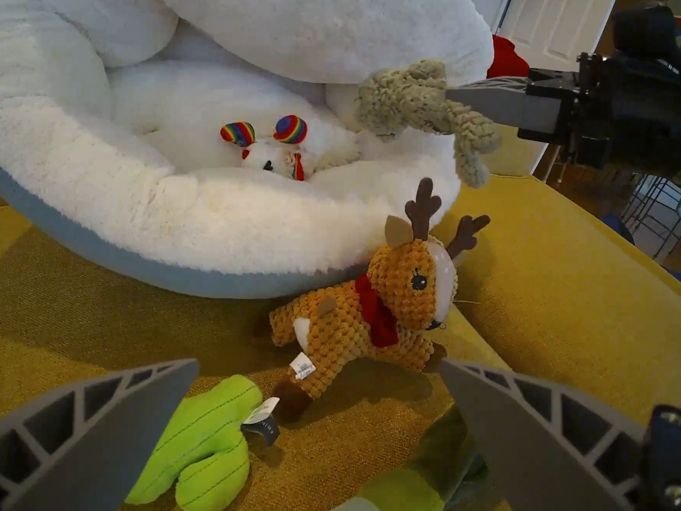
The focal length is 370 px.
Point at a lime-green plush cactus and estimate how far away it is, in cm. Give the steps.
Location: (200, 451)
Opposite edges: (178, 504), (248, 379)
Span in the image = √((248 - 178)² + (504 - 379)²) = 143 px
Physical span ≈ 8.7 cm
Distance = focal length × physical span / span in the image = 370 × 8.7 / 143 = 22.5 cm
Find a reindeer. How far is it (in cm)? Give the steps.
Location: (379, 316)
Opposite edges: (278, 404), (489, 219)
Span in the image = √((489 - 278)² + (404 - 219)²) = 281 px
Physical span ≈ 21.8 cm
Distance = focal length × physical span / span in the image = 370 × 21.8 / 281 = 28.7 cm
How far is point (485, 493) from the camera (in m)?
0.245
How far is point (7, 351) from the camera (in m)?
0.261
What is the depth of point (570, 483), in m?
0.059
